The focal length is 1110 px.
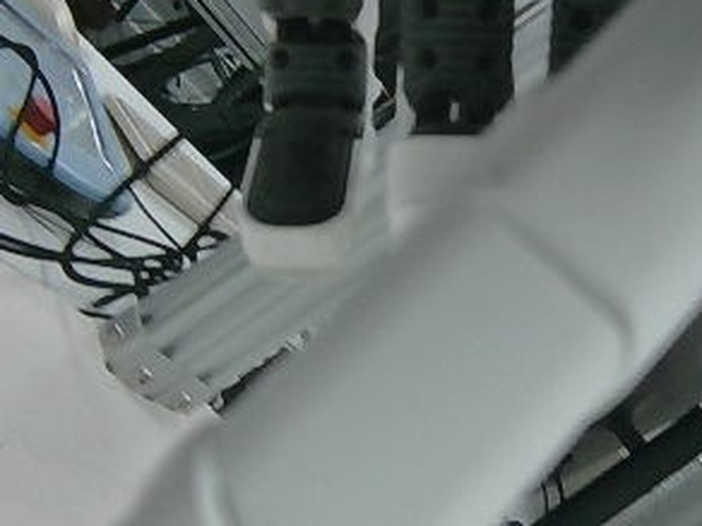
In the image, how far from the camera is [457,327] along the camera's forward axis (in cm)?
7.5

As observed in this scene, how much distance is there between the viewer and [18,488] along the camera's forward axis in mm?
481

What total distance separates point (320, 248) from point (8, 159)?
60.5 cm

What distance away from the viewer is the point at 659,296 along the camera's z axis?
0.254 feet

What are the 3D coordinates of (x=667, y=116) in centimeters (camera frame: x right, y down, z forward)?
(2.2, -1.0, 7.7)

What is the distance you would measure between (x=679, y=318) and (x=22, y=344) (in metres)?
0.527

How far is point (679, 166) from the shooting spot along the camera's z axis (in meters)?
0.077

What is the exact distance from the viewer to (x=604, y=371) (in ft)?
0.256

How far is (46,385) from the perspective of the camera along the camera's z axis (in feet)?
1.853

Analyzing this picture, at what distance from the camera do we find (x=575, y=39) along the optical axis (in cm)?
14.0

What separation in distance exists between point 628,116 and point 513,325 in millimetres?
17

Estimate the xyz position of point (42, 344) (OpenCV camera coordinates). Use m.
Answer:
(-0.158, 0.042, 0.592)

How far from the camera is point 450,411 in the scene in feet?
0.245

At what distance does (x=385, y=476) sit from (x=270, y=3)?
0.375 feet

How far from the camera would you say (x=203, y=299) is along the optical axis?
25.38 inches

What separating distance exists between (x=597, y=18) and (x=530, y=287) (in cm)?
6.4

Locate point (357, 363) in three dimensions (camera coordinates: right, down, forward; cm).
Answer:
(0.0, 0.7, 7.6)
